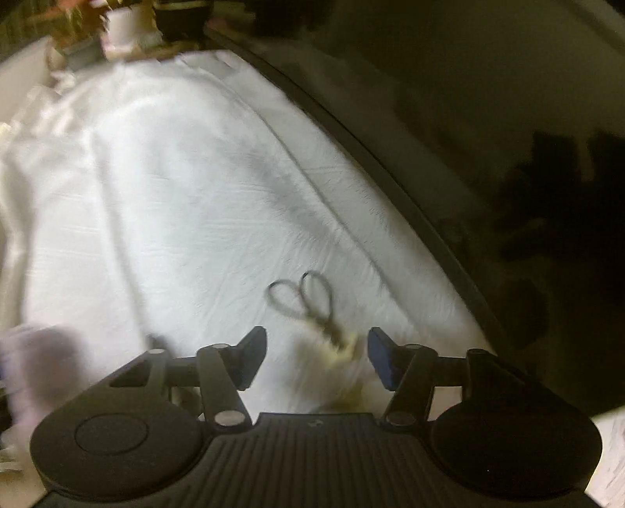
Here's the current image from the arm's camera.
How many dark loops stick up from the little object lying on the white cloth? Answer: Two loops
how far is the white sheet near (175, 214) from pixel (254, 187) in real life
Answer in meters. Answer: 0.083
Compute the depth of the white sheet near (175, 214) in camera coordinates. Answer in meters. Answer: 0.259
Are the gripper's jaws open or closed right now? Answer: Open
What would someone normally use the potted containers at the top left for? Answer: They look like pots normally used for growing plants.
Relative to the camera, is pixel (346, 320) farther off than pixel (217, 133)? Return a boolean. Answer: false
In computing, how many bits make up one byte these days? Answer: Eight bits
